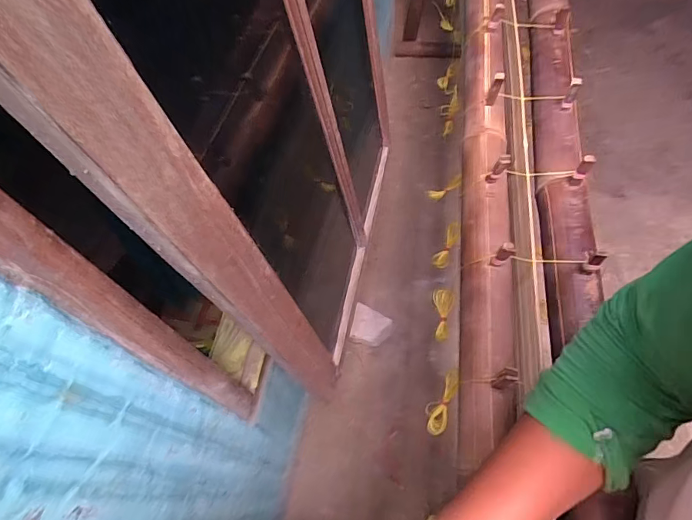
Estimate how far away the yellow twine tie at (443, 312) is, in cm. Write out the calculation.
Opposite edges: (442, 288), (442, 340)
Actual span ≈ 9.2 cm
Span in pixels = 340 - 288 = 52 px
Focal length ≈ 450 px
Distance from the camera = focal length · actual span / span in pixels = 450 · 9.2 / 52 = 79.6 cm
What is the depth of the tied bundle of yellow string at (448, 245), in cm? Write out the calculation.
Opposite edges: (458, 224), (436, 267)
Actual span ≈ 9.0 cm
Span in pixels = √((458 - 436)² + (267 - 224)²) = 48 px
Distance from the camera = focal length · actual span / span in pixels = 450 · 9.0 / 48 = 84.4 cm
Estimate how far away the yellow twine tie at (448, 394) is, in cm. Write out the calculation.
Opposite edges: (452, 369), (432, 436)
Actual span ≈ 10.0 cm
Span in pixels = √((452 - 432)² + (436 - 369)²) = 70 px
Distance from the camera = focal length · actual span / span in pixels = 450 · 10.0 / 70 = 64.3 cm
